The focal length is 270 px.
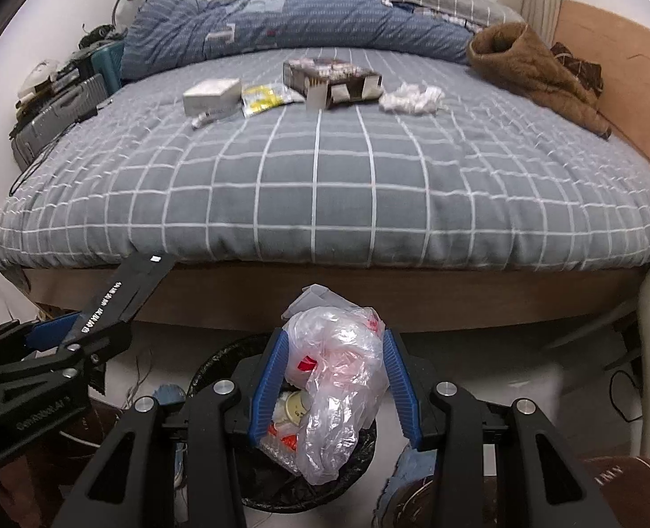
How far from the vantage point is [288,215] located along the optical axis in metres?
0.228

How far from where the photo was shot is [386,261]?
244 millimetres

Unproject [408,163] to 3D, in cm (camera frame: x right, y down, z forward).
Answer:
(7.6, -9.2, 23.3)

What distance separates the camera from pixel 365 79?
0.312 m

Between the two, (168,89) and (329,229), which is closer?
(329,229)

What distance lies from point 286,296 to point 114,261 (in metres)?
0.227

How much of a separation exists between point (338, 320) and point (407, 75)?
2.034 ft

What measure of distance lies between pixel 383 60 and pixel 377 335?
33.40 inches

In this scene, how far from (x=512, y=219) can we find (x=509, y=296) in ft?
0.524

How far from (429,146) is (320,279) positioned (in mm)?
185

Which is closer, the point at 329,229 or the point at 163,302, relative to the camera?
the point at 329,229

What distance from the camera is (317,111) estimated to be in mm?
324

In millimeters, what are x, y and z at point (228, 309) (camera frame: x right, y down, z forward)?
(-137, 64, 370)

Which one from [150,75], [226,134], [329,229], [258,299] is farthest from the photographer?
[150,75]

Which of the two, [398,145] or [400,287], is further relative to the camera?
[400,287]

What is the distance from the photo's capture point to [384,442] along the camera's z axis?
1.683ft

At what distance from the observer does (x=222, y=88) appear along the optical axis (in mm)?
326

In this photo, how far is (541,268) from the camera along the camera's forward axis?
0.236 meters

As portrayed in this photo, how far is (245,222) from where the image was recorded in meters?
0.230

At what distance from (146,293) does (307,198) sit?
0.484 feet

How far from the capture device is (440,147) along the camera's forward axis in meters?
0.251

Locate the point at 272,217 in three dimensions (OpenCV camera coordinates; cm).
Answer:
(-4.5, -4.0, 22.8)

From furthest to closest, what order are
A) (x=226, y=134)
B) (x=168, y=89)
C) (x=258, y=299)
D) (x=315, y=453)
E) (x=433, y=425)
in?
(x=168, y=89)
(x=258, y=299)
(x=226, y=134)
(x=315, y=453)
(x=433, y=425)
